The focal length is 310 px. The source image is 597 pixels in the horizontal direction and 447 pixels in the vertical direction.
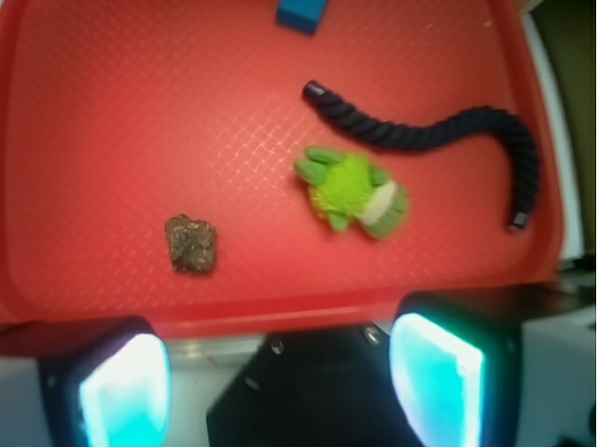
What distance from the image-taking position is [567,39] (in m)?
0.219

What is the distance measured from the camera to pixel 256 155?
0.680ft

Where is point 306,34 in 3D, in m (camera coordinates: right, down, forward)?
(0.016, -0.138, 0.214)

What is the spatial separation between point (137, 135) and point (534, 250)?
0.293m

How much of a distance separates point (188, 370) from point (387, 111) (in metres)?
0.222

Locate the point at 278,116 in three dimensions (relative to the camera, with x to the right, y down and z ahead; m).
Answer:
(-0.004, -0.076, 0.210)

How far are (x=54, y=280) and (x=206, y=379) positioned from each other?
0.119 meters

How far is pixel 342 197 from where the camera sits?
0.586 ft

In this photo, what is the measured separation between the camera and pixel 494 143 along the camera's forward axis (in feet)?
0.719

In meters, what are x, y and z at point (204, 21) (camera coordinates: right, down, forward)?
(-0.056, -0.146, 0.209)

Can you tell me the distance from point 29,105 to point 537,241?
377 millimetres

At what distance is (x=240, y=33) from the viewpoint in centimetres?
21.1

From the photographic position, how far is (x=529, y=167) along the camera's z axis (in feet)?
0.682

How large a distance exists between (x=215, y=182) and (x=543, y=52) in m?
0.291

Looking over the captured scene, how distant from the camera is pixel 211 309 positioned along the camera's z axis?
0.630 ft

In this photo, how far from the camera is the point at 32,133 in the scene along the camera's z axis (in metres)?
0.197

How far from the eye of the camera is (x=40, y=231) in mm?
194

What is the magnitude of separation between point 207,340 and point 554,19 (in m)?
0.378
